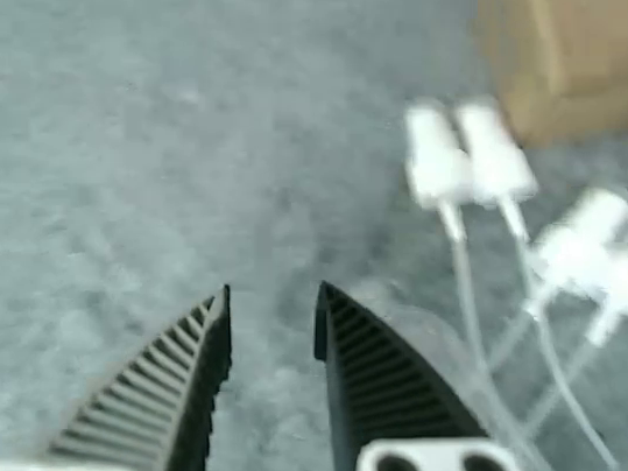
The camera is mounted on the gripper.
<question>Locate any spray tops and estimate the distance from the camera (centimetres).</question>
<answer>(466, 160), 20.6 cm</answer>
